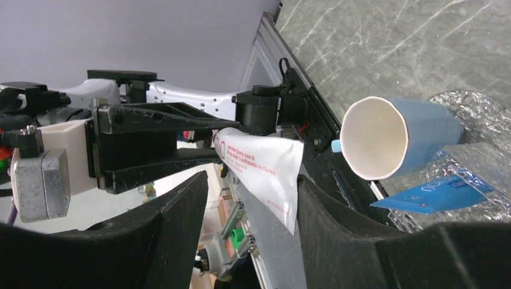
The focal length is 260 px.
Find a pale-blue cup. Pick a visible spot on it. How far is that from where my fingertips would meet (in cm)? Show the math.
Where the fingertips would meet: at (250, 176), depth ≈ 14.9 cm
Pale-blue cup: at (396, 129), depth ≈ 30.5 cm
Forward = object depth - fingertip depth = 30.5 - 14.9 = 15.6 cm
Right of the fingertips ≈ 16.6 cm
Down from the fingertips ≈ -3.5 cm
Total distance = √(forward² + right² + down²) = √(15.6² + 16.6² + (-3.5)²) = 23.0 cm
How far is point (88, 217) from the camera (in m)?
2.93
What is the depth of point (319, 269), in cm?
8.0
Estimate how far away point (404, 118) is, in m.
0.22
